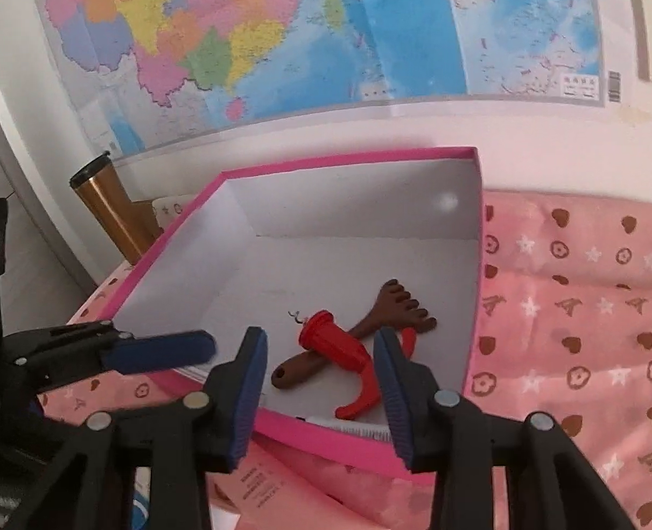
### Tell me if the point at (149, 203) is farther away than the red corkscrew @ (336, 343). True or false?
True

### how far past the pink tube @ (308, 507) is the pink box @ (348, 159), depth-wise
Measure in inches. A rough figure will do.
Around 5 inches

### Tell me how far into the scene the point at (146, 63) sits, measured from the camera. Measure in inches. A rough figure will do.
Around 15 inches

### Report the depth value at the gold tumbler @ (113, 207). Measure in inches. A rough figure will do.
Around 18 inches

### Which one's nearer, the brown toy rake @ (395, 309) or the point at (137, 49)?
The brown toy rake @ (395, 309)

### camera to the point at (473, 95) distance pls
Measure in inches. A rough figure will do.
Around 10 inches

### I'd like to know how much farther the point at (476, 391) is than the point at (409, 373) from where the camera is. Measure in inches. A rough figure will do.
Around 5 inches

### In this picture, how far from the camera is the point at (354, 50)? Measure in inches. A rough figure will do.
Around 10 inches

